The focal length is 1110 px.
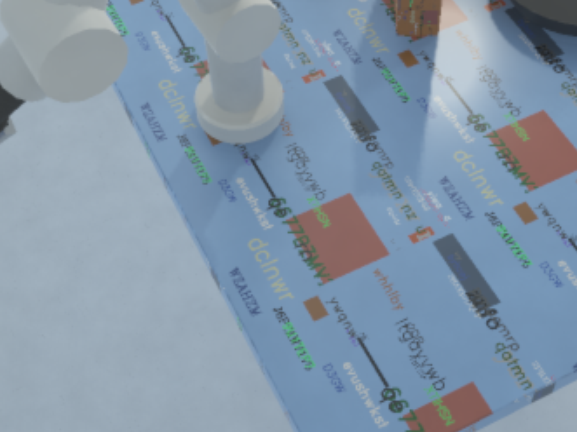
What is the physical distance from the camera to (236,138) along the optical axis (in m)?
1.357

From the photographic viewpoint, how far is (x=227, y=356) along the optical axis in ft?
7.319

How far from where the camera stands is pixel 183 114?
140.0 cm

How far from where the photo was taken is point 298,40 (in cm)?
146.4

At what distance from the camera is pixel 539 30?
1459mm

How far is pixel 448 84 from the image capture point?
141.2cm

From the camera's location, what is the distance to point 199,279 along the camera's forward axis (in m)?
2.333

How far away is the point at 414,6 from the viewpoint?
1.415m
